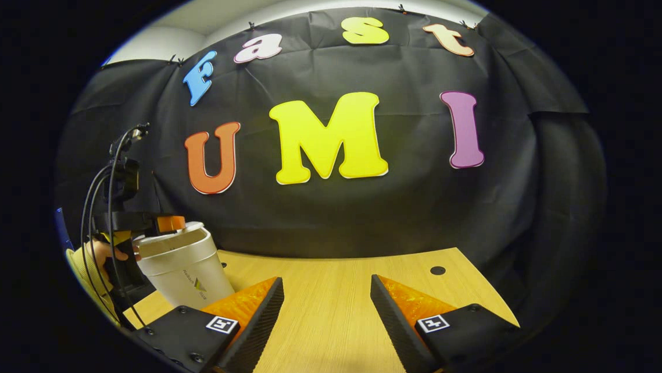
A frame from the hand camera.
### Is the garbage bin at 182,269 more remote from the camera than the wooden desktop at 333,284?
No

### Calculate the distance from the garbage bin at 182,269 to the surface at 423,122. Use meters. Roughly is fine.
0.82 m

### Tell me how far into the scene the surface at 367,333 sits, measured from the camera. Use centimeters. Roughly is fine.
29 cm

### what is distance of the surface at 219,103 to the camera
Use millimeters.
636 mm

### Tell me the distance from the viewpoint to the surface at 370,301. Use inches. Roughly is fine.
16 in

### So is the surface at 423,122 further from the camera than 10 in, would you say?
Yes

